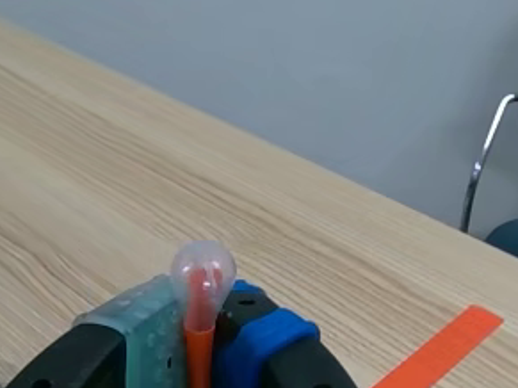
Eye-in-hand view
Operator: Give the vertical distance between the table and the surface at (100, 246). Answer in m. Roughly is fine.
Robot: 0.00 meters
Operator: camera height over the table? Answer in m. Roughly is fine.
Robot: 0.23 meters
